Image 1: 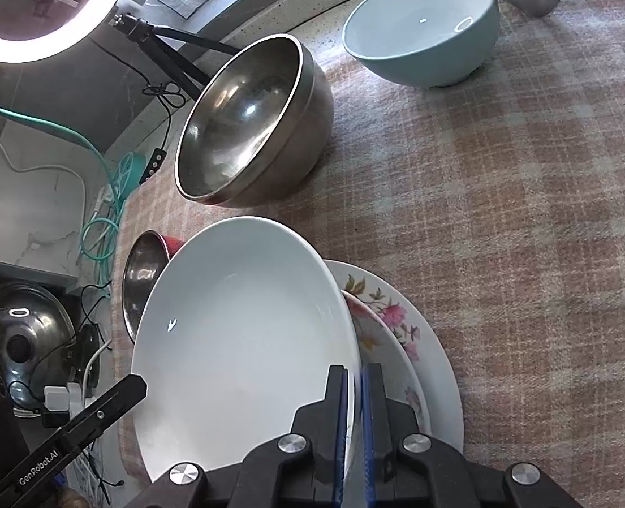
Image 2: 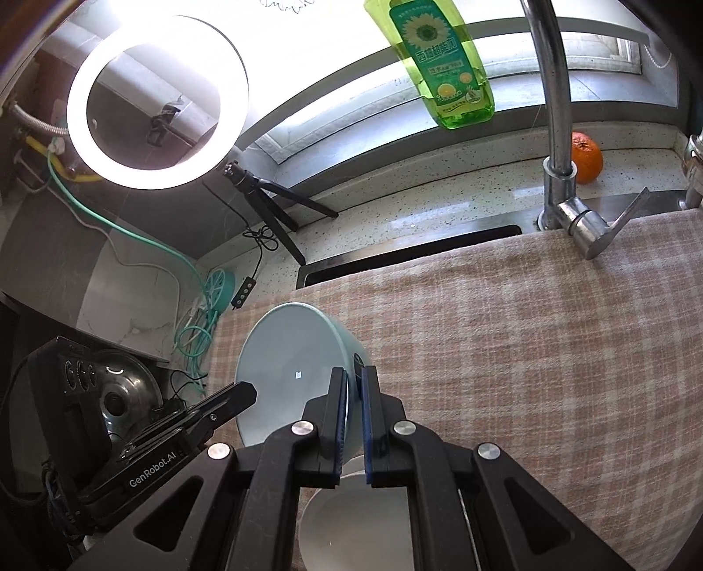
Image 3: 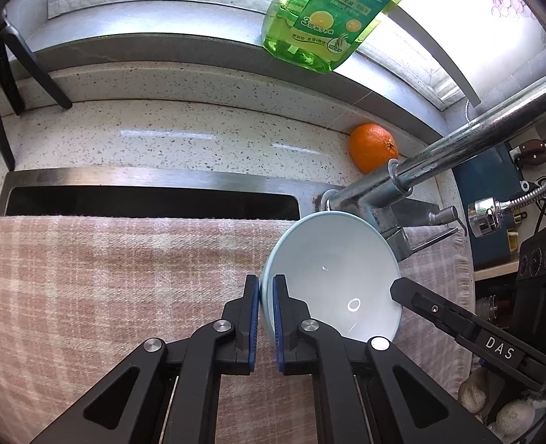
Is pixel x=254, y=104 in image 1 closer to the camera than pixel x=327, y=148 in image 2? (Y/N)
Y.

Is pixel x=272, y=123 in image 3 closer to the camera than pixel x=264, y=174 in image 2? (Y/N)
Y.

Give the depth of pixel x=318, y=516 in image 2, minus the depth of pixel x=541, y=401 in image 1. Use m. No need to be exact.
0.07

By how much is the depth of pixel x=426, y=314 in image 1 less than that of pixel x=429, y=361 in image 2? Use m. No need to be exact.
0.06

